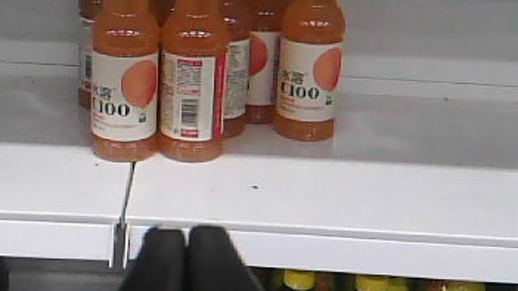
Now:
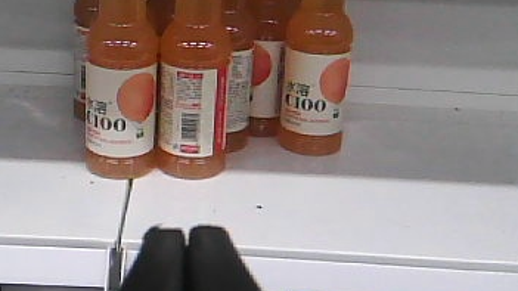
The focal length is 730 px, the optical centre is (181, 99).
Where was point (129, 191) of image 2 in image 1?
[132, 173]
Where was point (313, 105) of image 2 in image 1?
[307, 93]
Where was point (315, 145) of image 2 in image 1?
[309, 131]
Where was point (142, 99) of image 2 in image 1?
[144, 86]
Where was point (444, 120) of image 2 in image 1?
[434, 109]
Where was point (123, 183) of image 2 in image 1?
[126, 166]
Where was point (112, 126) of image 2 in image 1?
[116, 111]
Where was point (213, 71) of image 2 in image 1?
[211, 59]
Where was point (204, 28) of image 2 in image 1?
[203, 18]
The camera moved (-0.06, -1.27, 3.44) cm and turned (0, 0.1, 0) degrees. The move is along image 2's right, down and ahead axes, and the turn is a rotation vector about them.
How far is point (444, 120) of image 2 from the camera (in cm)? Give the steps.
In image 1: (434, 109)
Lens distortion: small
Without the rotation = (434, 109) rotated by (0, -0.1, 0) degrees = (433, 109)
Parallax in x = 433 - 444 = -11 px
Pixels from centre = 433 - 181 = 252 px
Depth = (focal length × move right - pixels from centre × move ahead) / parallax = (730 × (-0.06) - 252 × 3.44) / (-11) = (-43.8 - 866.88) / (-11) = -910.68 / (-11) = 82.8 cm
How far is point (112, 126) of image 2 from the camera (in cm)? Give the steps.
In image 1: (116, 111)
Lens distortion: small
Without the rotation = (116, 111) rotated by (0, -0.1, 0) degrees = (115, 111)
Parallax in y = 111 - 126 = -15 px
Pixels from centre = 111 - 99 = 12 px
Depth = (focal length × move down - pixels from centre × move ahead) / parallax = (730 × (-1.27) - 12 × 3.44) / (-15) = (-927.1 - 41.28) / (-15) = -968.38 / (-15) = 64.6 cm
